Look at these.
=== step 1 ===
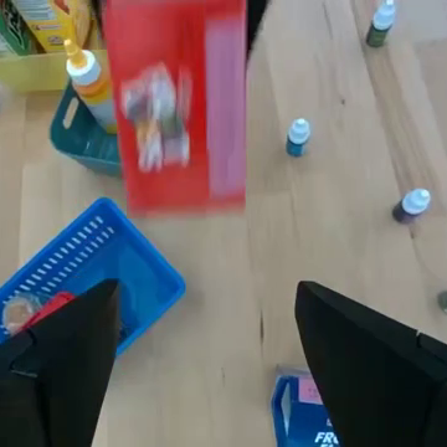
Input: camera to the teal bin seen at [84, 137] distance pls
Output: About 42.6cm
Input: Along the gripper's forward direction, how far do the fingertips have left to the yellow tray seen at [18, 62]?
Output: About 35.8cm
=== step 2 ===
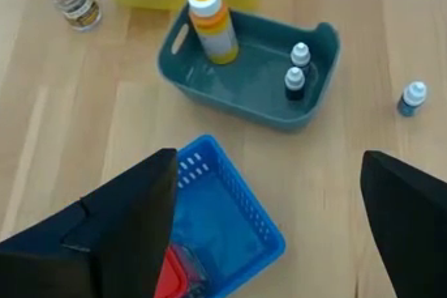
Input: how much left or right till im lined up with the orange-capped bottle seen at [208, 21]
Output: Left 2.9cm
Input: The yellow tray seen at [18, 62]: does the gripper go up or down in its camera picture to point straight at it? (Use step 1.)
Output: Up
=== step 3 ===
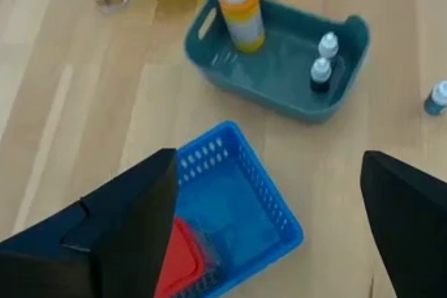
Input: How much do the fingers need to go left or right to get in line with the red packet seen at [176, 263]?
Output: Left 4.7cm
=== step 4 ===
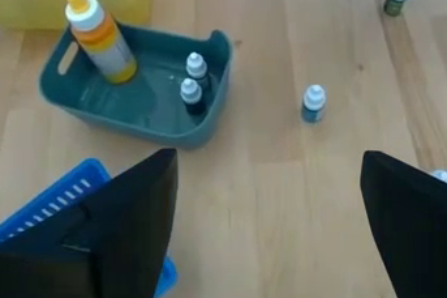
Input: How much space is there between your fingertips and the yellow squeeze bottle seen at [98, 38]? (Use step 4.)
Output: About 27.8cm
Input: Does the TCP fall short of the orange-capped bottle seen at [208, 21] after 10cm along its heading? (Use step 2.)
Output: Yes
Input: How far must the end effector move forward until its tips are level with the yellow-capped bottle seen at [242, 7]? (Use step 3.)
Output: About 28.1cm
